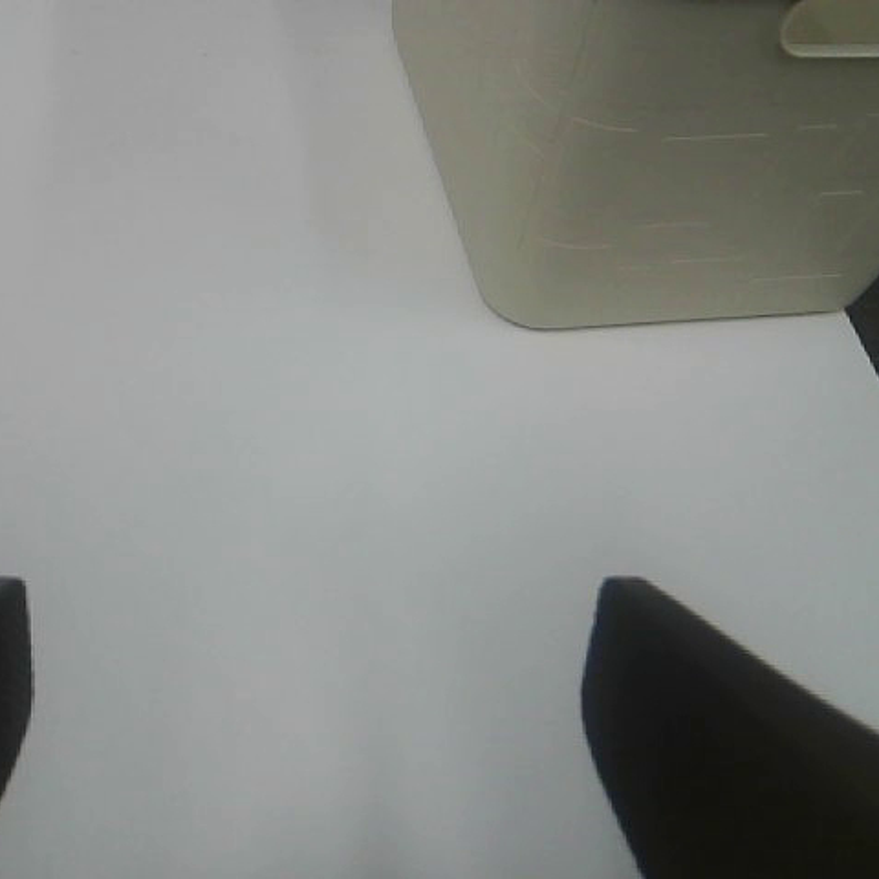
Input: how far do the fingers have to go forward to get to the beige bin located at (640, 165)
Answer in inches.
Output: 10.7 in
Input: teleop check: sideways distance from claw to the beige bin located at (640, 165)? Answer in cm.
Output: right by 13.7 cm
